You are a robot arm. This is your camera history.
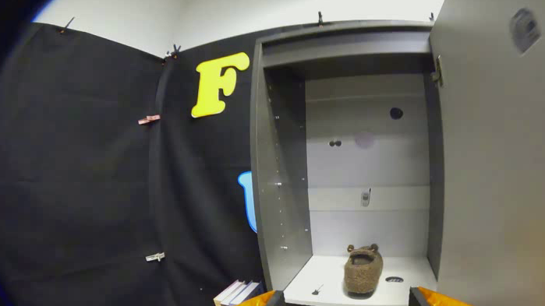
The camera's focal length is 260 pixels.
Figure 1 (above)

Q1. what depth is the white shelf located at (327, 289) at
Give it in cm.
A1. 47 centimeters.

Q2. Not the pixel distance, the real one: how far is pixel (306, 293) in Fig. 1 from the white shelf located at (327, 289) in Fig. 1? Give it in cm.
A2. 5 centimeters.

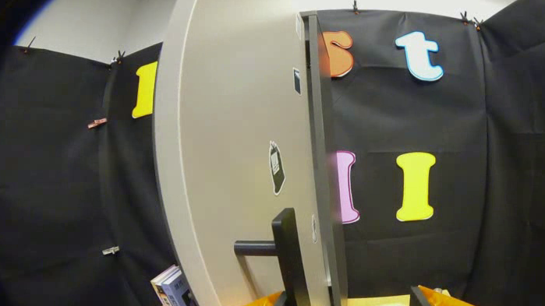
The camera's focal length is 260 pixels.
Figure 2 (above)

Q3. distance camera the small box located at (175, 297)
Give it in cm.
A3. 62 centimeters.

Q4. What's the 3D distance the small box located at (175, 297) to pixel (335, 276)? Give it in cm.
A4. 52 centimeters.

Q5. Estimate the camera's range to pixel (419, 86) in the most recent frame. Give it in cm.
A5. 81 centimeters.

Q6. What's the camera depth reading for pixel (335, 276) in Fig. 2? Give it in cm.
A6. 42 centimeters.

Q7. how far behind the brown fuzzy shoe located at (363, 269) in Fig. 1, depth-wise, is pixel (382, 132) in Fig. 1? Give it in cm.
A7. 22 centimeters.

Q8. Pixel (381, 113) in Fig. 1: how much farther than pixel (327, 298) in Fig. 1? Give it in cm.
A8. 23 centimeters.

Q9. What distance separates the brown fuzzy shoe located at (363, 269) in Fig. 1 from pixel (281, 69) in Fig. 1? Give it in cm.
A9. 54 centimeters.

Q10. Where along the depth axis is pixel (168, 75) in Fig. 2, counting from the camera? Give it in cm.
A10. 12 centimeters.

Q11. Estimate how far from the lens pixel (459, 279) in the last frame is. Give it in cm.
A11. 76 centimeters.

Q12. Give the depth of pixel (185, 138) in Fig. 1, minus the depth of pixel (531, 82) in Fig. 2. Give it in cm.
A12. 57 centimeters.

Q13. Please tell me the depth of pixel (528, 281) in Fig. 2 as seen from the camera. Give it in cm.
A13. 41 centimeters.

